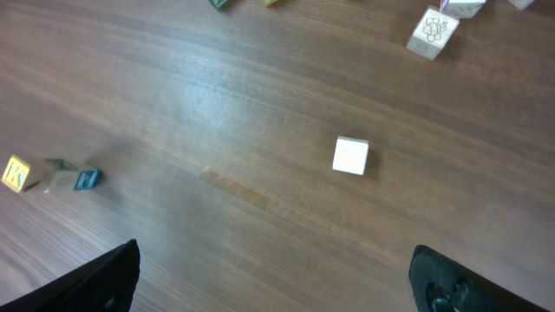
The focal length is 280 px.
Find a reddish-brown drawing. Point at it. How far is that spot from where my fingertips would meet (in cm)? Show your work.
Where the fingertips would meet: at (274, 258), depth ≈ 9.5 cm
Reddish-brown drawing: at (434, 29), depth ≈ 26.4 cm
Ahead = object depth − fingertip depth = 26.4 − 9.5 = 16.9 cm
Right of the fingertips ≈ 15.2 cm
Down from the fingertips ≈ -15.4 cm
Straight-line distance = √(ahead² + right² + down²) = √(16.9² + 15.2² + (-15.4)²) = 27.5 cm
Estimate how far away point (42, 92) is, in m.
0.412
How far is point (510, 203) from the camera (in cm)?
26.8
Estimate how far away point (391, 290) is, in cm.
28.8
